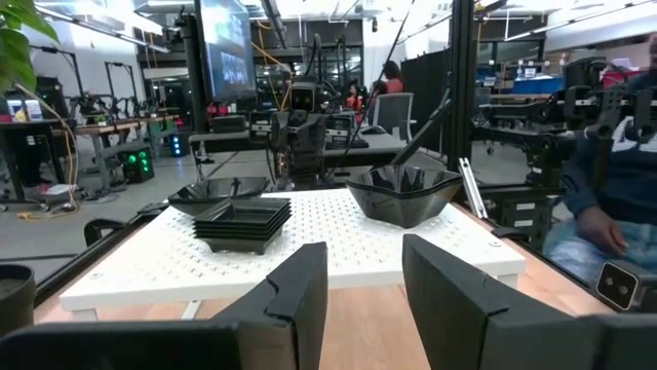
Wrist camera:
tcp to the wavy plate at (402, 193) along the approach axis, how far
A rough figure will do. Approx. 17 cm.
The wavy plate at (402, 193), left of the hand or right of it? Right.
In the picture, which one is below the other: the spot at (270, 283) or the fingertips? The spot at (270, 283).
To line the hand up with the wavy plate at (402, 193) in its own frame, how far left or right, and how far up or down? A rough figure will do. 5 cm right / 5 cm down.
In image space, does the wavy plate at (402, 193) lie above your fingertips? Yes.
